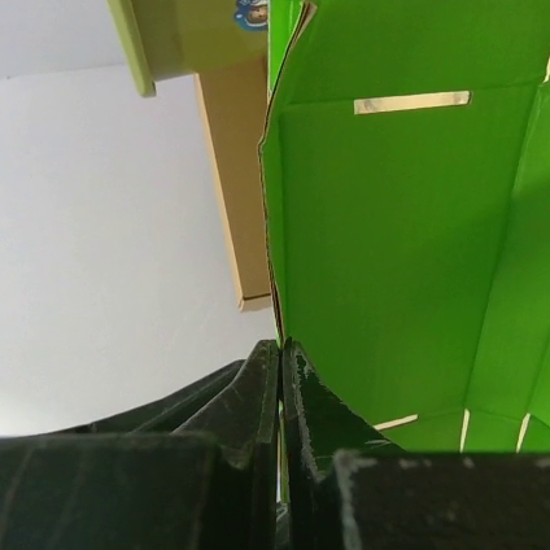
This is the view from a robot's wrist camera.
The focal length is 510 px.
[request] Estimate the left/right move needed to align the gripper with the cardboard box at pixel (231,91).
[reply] 5.0 cm left, roughly.
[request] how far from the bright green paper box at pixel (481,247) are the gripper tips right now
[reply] Close to 7.6 cm.
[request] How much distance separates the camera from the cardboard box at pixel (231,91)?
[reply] It's about 46.9 cm away.
